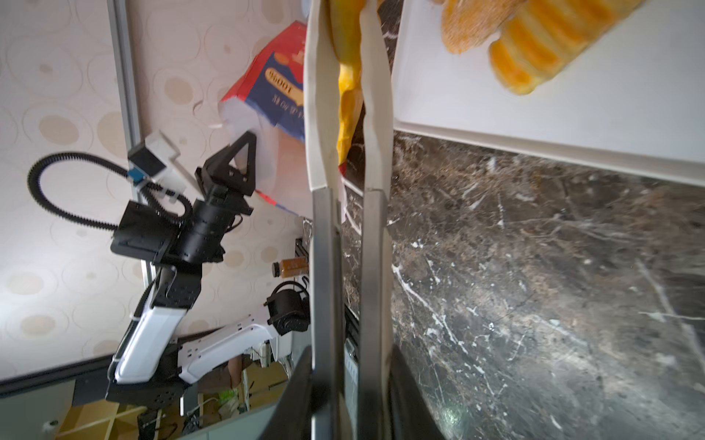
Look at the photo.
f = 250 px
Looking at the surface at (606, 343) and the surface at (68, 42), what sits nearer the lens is the surface at (606, 343).
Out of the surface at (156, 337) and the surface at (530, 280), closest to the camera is the surface at (530, 280).
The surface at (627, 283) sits eighteen centimetres from the camera.
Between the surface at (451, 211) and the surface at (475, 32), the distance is seventeen centimetres.
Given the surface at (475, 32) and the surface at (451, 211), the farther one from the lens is the surface at (451, 211).
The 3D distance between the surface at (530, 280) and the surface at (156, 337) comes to fifty-three centimetres.
